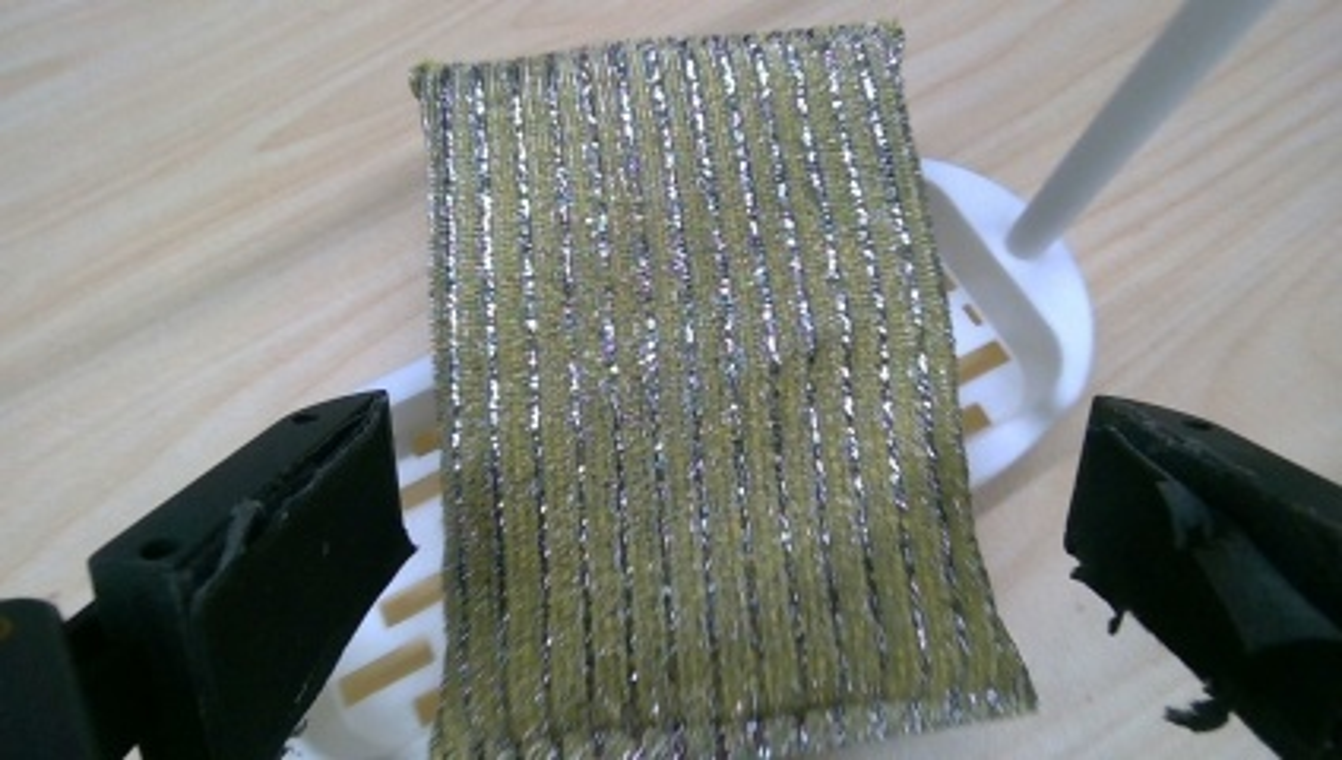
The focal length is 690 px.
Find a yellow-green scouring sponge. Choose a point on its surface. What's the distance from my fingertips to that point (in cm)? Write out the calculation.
Where the fingertips would meet: pixel (729, 426), depth ≈ 11.4 cm
Yellow-green scouring sponge: pixel (697, 394), depth ≈ 11.1 cm
Ahead = object depth - fingertip depth = 11.1 - 11.4 = -0.3 cm
Right of the fingertips ≈ -0.5 cm
Down from the fingertips ≈ -0.5 cm
Total distance = √(ahead² + right² + down²) = √((-0.3)² + (-0.5)² + (-0.5)²) = 0.8 cm
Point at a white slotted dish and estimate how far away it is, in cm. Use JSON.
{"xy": [1027, 318], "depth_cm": 12.6}
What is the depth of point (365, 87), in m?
0.179
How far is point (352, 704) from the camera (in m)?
0.120
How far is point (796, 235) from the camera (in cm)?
11.8
